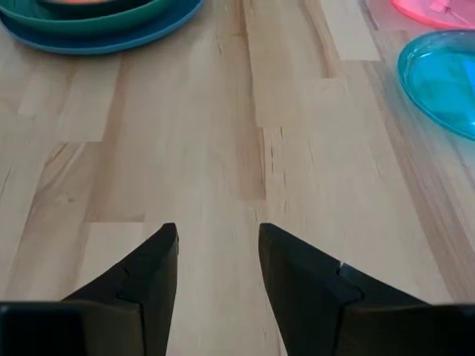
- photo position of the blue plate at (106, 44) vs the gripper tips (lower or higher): higher
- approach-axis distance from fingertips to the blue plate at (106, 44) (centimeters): 27
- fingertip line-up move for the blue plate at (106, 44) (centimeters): 10 to the left and 7 up
